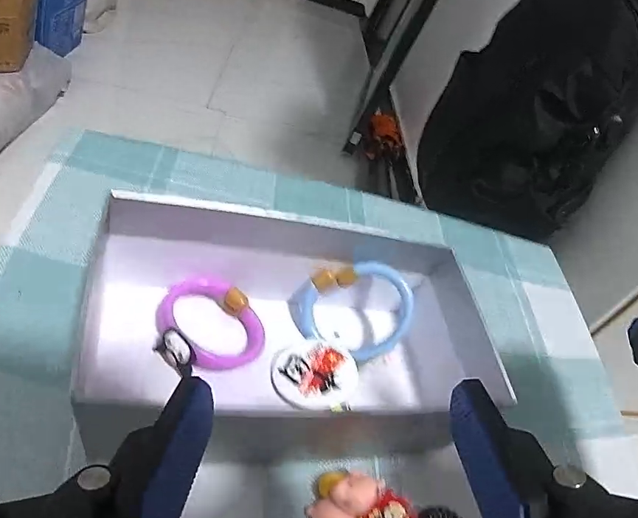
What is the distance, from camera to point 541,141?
46.9 centimetres

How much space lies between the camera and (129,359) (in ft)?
0.645

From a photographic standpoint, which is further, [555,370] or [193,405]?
[555,370]

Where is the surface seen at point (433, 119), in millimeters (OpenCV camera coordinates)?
(176, -218, 667)

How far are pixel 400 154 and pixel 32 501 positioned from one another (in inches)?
46.55

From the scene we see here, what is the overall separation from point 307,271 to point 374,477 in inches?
4.36

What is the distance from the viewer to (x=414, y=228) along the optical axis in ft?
1.159

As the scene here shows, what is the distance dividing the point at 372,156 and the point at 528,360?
3.048 feet

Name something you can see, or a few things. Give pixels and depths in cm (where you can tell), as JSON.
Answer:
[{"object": "purple bracelet", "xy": [210, 323]}, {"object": "open grey box", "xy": [257, 427], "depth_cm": 15.0}, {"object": "black backpack", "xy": [544, 99], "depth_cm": 44.5}, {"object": "blue bracelet", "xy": [356, 312]}, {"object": "round white badge", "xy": [313, 371], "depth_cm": 22.0}]

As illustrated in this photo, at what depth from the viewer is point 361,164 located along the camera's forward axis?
3.912ft

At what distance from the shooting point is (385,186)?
1.099m

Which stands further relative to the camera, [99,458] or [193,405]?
[99,458]

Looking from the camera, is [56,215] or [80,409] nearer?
[80,409]

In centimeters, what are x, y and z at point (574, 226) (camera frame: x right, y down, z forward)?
(34.8, -4.7, 55.2)

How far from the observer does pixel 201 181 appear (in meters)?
0.299

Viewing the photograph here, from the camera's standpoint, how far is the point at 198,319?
8.90 inches

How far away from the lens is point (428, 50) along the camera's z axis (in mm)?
1201

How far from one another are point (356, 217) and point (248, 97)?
39.79 inches
